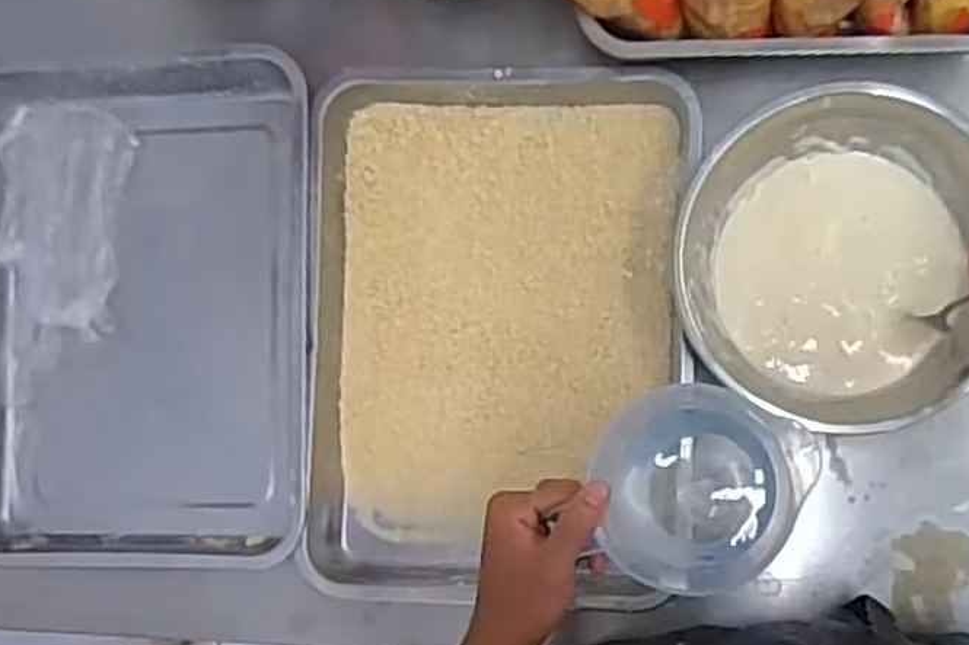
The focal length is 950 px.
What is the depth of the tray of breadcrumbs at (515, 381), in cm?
71.1
